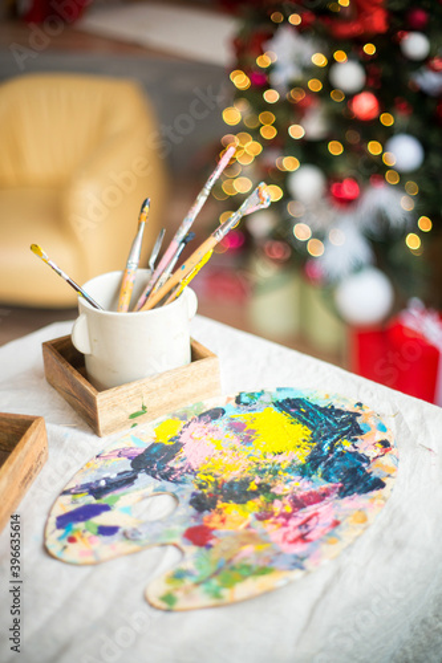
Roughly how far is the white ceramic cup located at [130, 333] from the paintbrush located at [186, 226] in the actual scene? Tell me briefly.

Just about 126 millimeters.

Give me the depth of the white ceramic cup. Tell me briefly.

The camera is 1015 millimeters from the white ceramic cup.

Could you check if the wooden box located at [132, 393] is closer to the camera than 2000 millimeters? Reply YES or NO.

YES

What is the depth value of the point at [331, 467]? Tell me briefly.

I'd say 970 millimeters.

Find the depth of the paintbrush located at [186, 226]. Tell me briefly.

The paintbrush located at [186, 226] sits about 1051 millimeters away.

